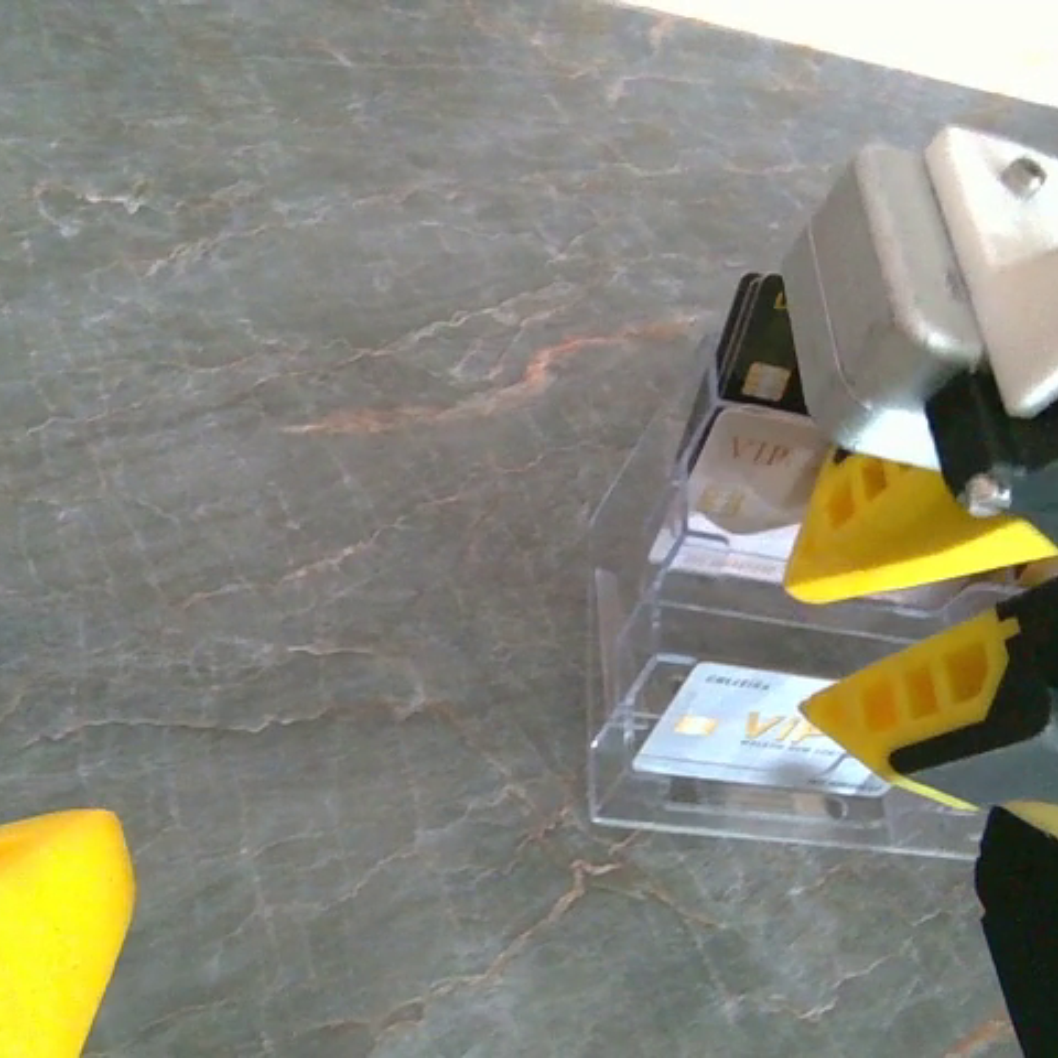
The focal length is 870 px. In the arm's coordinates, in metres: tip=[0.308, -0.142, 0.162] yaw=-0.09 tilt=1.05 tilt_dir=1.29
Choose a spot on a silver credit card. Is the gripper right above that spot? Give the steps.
Silver credit card: at (757, 730)
Where the gripper would land: (368, 981)
Offset right in the image ≈ 0.099 m
Offset up in the image ≈ 0.063 m
Image right, in the arm's axes = (cos(yaw), sin(yaw)) = (cos(-0.09), sin(-0.09)) = (0.996, -0.090)
Image up, in the arm's axes = (-sin(yaw), cos(yaw)) = (0.090, 0.996)
Move = offset right * image right + offset up * image up = 0.099 * (0.996, -0.090) + 0.063 * (0.090, 0.996) = (0.104, 0.054) m
New position = tip + move = (0.308, -0.142) + (0.104, 0.054) = (0.412, -0.088) m
Length of the move = sqrt(0.104^2 + 0.054^2) = 0.117 m
Lined up (within 0.02 m)? 0.117 >= 0.02, so no
